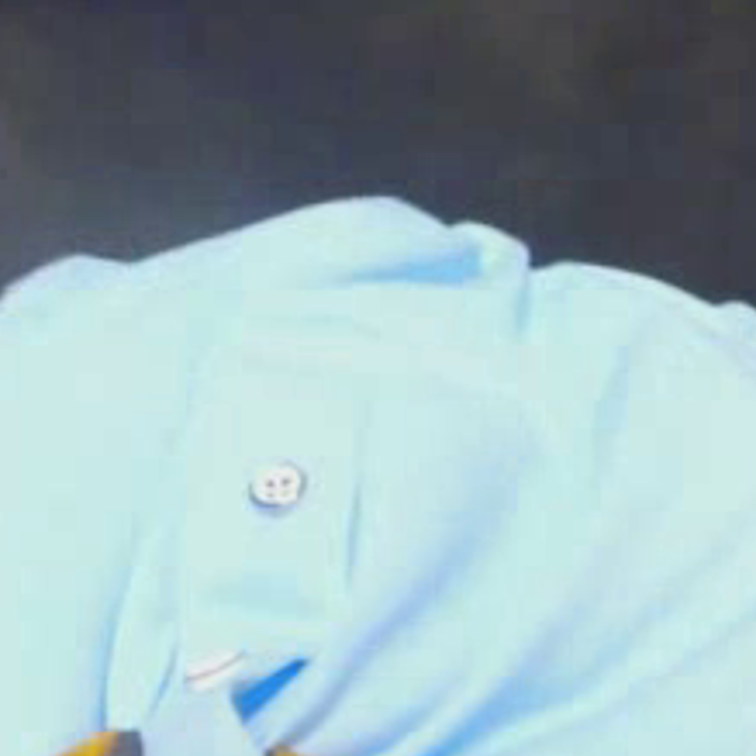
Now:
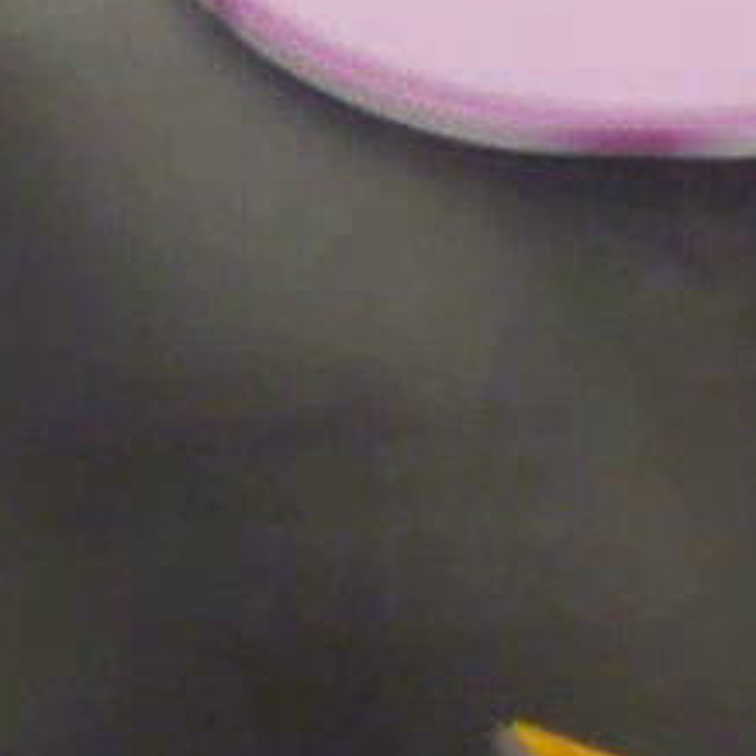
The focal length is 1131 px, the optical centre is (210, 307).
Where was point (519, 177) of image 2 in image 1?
out of view
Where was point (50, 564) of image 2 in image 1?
out of view
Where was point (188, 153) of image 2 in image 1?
out of view
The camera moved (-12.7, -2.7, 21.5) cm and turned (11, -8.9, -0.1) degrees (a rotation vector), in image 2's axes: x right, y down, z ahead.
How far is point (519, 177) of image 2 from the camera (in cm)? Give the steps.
Same point in image 1: out of view, so can't triangulate
Depth by eye: about 27.1 cm
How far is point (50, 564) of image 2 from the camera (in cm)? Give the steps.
Same point in image 1: out of view, so can't triangulate
Depth by eye: about 31.3 cm
